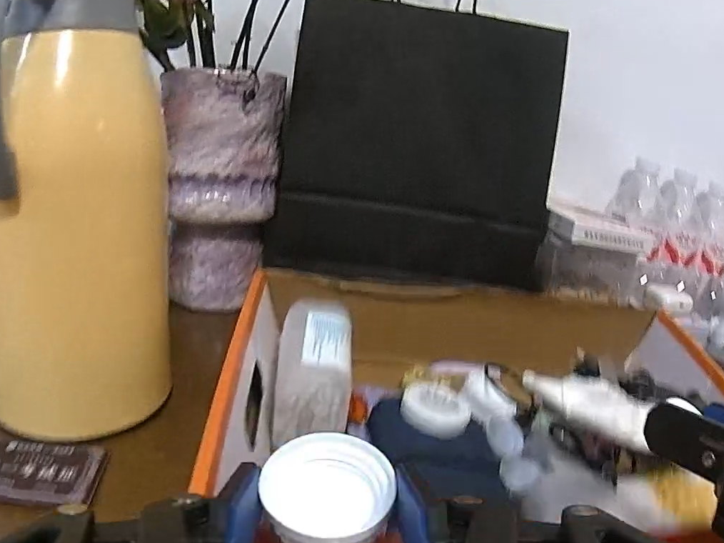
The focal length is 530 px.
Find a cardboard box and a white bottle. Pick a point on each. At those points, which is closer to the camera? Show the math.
Cardboard box: pixel (404, 326), depth ≈ 38.9 cm
White bottle: pixel (313, 371), depth ≈ 28.0 cm
Comparison: 28.0 < 38.9
Closer: white bottle
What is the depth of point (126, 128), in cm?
26.6
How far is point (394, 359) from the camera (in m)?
0.403
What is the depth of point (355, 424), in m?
0.304
